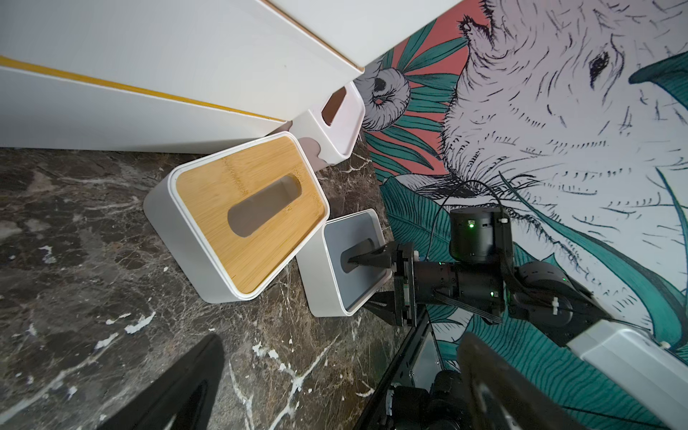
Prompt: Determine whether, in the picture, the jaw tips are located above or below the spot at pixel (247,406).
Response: Above.

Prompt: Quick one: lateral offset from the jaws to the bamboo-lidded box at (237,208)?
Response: 9.5 centimetres to the left.

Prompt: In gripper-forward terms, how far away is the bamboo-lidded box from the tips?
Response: Approximately 14.2 centimetres.

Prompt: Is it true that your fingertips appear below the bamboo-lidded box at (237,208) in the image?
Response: Yes.

